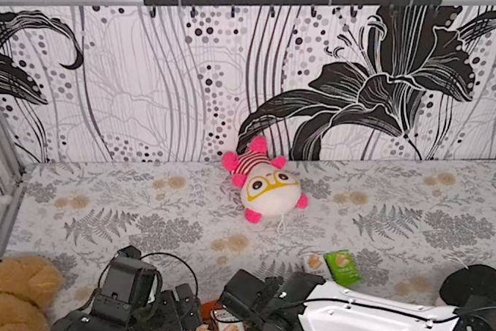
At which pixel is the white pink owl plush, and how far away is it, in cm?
(266, 188), 109.8 cm
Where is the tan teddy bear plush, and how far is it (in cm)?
(20, 287), 93.0 cm
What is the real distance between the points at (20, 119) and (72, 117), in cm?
11.4
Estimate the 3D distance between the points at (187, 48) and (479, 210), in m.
0.704
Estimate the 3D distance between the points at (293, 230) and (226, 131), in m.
0.276
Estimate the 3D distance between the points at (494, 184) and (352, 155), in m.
0.322
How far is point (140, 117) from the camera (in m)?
1.174
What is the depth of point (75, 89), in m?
1.115
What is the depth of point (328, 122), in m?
1.199
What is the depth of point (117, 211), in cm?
116.0
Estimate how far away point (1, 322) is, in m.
0.876
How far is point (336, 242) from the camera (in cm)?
110.0
